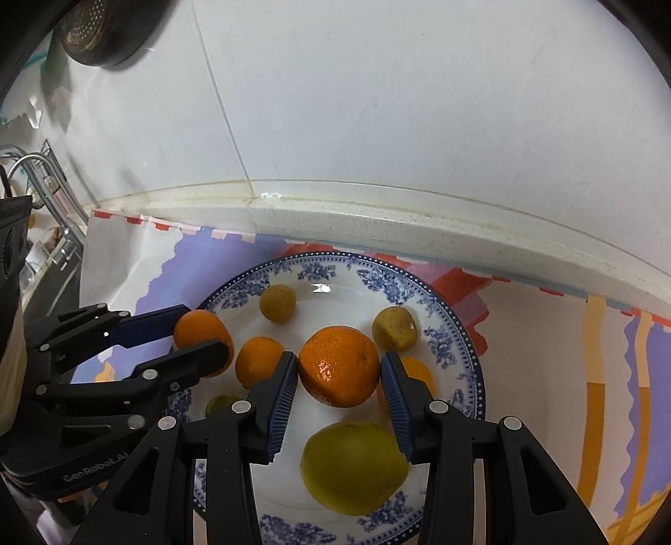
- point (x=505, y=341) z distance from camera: 0.151 m
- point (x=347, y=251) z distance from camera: 0.206 m
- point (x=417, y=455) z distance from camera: 0.063 m
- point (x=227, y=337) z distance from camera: 0.141 m
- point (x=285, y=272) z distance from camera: 0.204 m
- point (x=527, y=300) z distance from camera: 0.159 m
